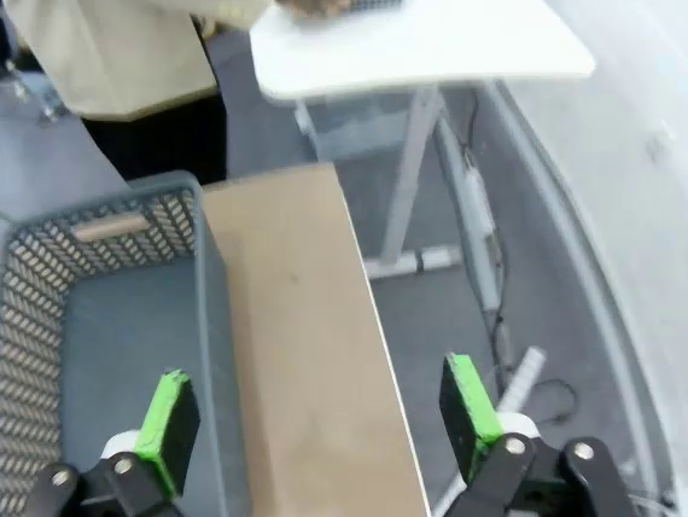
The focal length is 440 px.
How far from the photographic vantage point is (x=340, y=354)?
0.421 m

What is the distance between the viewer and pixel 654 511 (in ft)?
3.343

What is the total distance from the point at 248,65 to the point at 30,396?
1.937 metres

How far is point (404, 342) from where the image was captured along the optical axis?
137.1cm

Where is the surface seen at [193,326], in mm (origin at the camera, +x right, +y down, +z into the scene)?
(-154, 69, 431)

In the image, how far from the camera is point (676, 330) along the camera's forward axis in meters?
1.057

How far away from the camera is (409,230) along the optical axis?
154.8cm

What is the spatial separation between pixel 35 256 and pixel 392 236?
0.996 meters

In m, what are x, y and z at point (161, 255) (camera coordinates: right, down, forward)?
(-0.198, -0.004, 0.450)

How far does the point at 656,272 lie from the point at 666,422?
1.648ft

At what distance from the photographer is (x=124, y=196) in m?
0.362

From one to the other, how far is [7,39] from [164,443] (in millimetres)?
3286

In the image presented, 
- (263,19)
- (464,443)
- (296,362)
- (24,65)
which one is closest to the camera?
(464,443)

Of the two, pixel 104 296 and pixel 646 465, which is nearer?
pixel 104 296

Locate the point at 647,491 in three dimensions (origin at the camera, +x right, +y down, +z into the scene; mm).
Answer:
(1025, 757, 1068)

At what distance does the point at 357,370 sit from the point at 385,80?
42.1 cm

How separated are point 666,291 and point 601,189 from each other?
1.423 ft

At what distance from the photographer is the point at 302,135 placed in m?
1.744

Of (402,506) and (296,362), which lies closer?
(402,506)

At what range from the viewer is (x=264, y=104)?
1828 millimetres

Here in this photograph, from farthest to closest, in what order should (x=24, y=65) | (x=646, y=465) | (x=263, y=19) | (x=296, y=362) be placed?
(x=24, y=65), (x=646, y=465), (x=263, y=19), (x=296, y=362)

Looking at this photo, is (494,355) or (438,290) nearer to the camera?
(494,355)

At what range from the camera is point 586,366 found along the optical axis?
1318 millimetres
